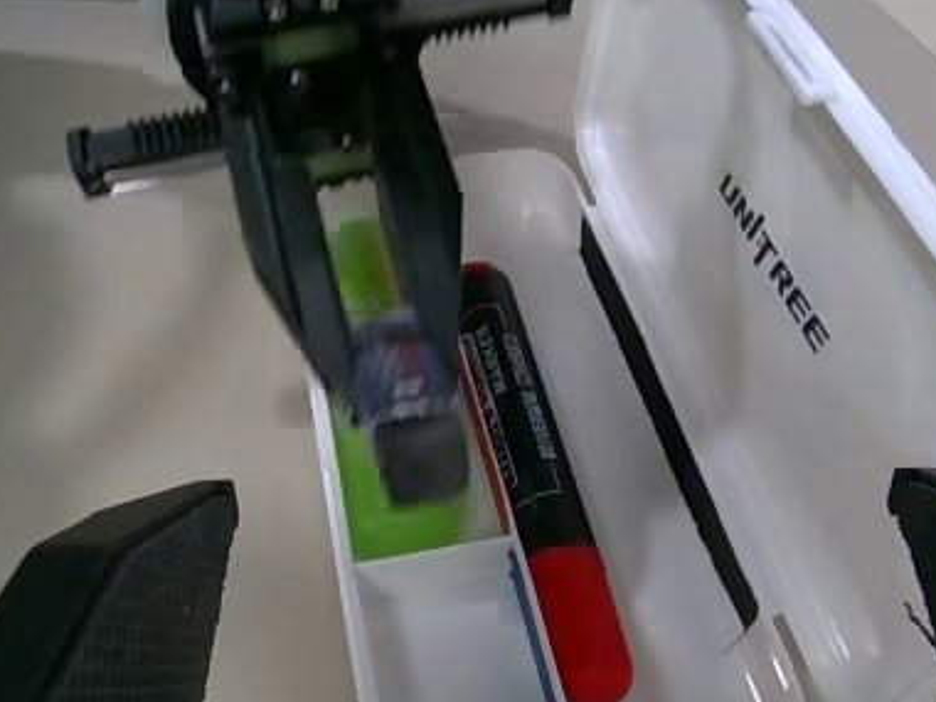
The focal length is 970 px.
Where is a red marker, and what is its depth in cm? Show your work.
Position in the image: (528, 464)
Edge pixels: (505, 497), (570, 475)
Size in the image = √((570 - 505)² + (497 - 475)²) = 69 px
True size ≈ 1.5 cm
Depth = focal length × true size / size in the image = 970 × 1.5 / 69 = 21.1 cm
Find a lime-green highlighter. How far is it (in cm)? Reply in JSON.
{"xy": [385, 528], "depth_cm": 21.4}
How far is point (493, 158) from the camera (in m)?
0.30
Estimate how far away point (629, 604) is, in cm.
21.3
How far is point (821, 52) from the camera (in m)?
0.17
